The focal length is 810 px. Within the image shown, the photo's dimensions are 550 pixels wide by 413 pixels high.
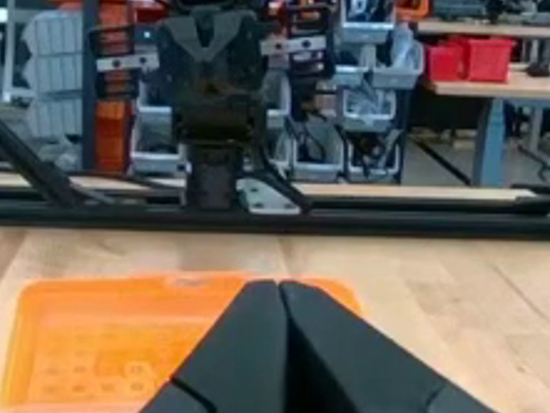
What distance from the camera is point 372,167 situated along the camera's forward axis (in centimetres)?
239.3

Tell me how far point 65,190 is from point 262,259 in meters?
0.206

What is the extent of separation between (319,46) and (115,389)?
188.3cm

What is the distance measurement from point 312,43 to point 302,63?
67mm

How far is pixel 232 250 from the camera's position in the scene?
731 millimetres

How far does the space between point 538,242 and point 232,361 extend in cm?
77.8

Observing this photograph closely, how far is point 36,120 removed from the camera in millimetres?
2814

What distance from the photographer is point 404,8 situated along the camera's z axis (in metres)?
2.353

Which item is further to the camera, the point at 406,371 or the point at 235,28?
the point at 235,28

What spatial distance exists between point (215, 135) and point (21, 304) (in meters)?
0.302

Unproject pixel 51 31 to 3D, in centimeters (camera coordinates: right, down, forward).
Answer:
(-77.7, -60.6, 269.1)

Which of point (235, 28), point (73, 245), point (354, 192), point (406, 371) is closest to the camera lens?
point (406, 371)

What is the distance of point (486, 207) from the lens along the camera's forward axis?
851 millimetres

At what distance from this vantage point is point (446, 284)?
0.691 metres

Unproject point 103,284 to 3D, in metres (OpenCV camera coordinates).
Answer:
(-0.115, 0.052, 0.529)

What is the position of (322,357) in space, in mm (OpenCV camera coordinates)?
(4, 15, 82)

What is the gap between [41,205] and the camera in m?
0.768

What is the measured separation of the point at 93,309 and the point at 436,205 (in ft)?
1.437

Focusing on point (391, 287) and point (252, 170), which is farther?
point (252, 170)

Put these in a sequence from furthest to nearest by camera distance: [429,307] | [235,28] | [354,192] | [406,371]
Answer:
[354,192], [429,307], [235,28], [406,371]

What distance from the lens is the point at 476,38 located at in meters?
2.462

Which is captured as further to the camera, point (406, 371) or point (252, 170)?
point (252, 170)

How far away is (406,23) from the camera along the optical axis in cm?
229.3
